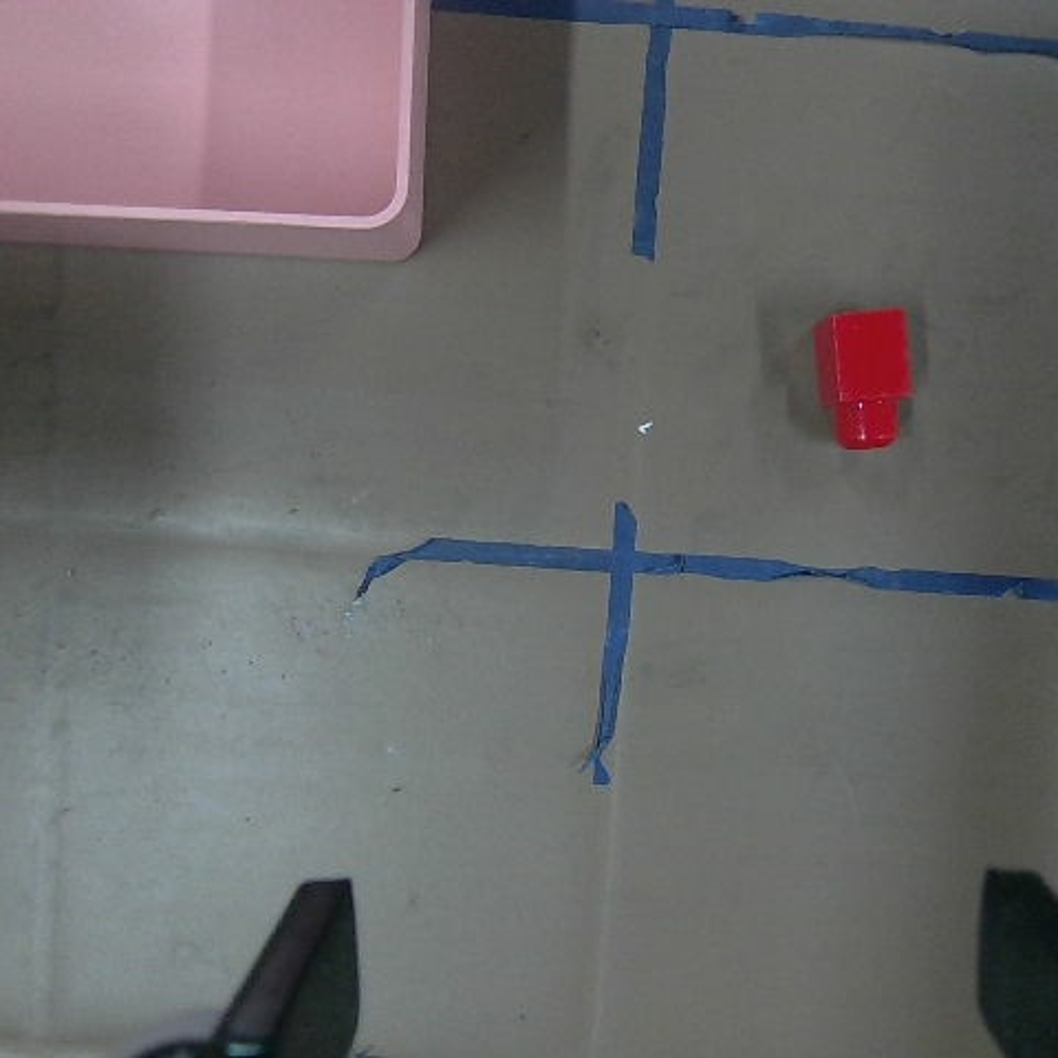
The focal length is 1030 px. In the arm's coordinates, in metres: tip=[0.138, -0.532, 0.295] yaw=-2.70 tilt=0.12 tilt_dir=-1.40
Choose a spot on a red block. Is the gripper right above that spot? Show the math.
Red block: pixel (862, 347)
Where the gripper would land: (594, 663)
Error right in the picture ≈ 0.112 m
Error up in the picture ≈ 0.133 m
Picture right, in the arm's axes = (cos(yaw), sin(yaw)) = (cos(-2.70), sin(-2.70)) = (-0.904, -0.427)
Picture up, in the arm's axes = (-sin(yaw), cos(yaw)) = (0.427, -0.904)
Move = error right × picture right + error up × picture up = 0.112 × (-0.904, -0.427) + 0.133 × (0.427, -0.904) = (-0.044, -0.168) m
Goal = tip + move = (0.138, -0.532) + (-0.044, -0.168) = (0.094, -0.700) m
Distance to move = √((-0.044)² + (-0.168)²) = 0.174 m
Lined up (within 0.02 m)? 0.174 ≥ 0.02, so no
